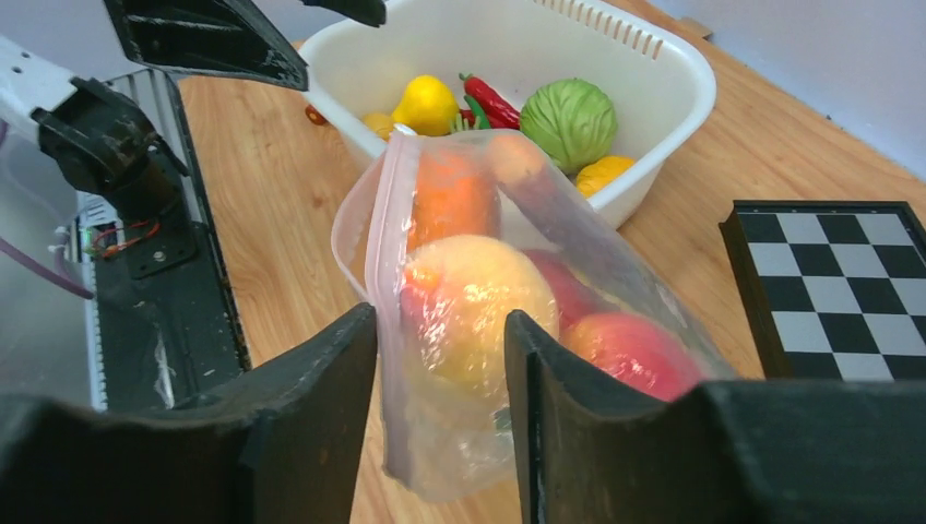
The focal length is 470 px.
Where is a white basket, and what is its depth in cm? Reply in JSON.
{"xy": [525, 43], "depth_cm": 54.4}
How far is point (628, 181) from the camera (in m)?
0.339
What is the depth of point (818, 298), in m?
0.392
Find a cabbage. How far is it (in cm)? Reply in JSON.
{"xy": [567, 114], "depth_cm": 46.0}
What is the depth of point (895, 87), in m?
0.513
